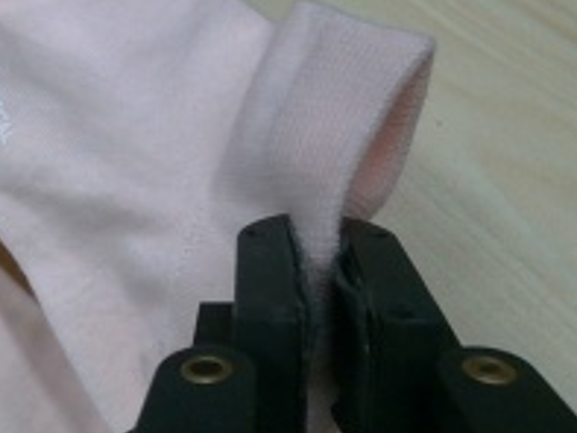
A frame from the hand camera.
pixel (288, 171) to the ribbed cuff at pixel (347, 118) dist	1.2 centimeters
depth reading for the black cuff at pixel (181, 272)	not in the image
